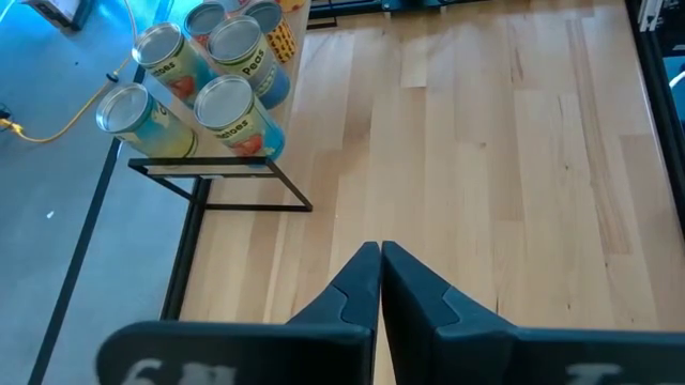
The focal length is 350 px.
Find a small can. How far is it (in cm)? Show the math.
Pixel: (231, 113)
Endpoints: (206, 85), (277, 156)
Apparent size = √((277 - 206)² + (156 - 85)²) = 100 px
True size ≈ 11.4 cm
Depth = focal length × true size / apparent size = 350 × 11.4 / 100 = 39.9 cm
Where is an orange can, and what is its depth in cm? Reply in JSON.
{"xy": [279, 41], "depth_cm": 47.2}
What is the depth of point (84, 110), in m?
2.050
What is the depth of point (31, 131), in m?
2.081
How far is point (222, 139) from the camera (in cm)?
38.7
